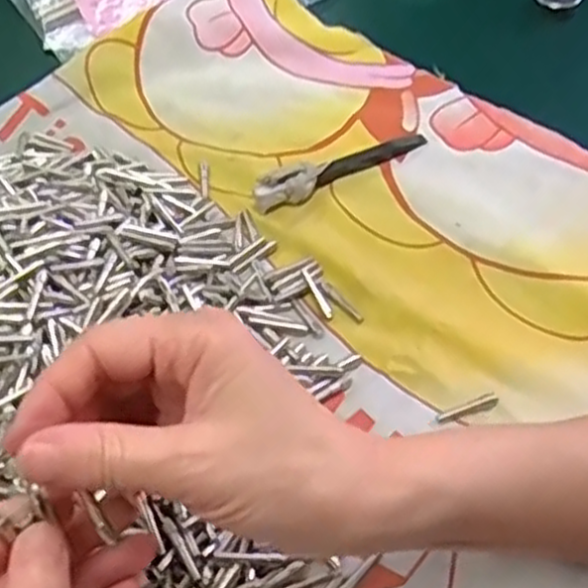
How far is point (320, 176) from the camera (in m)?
0.42
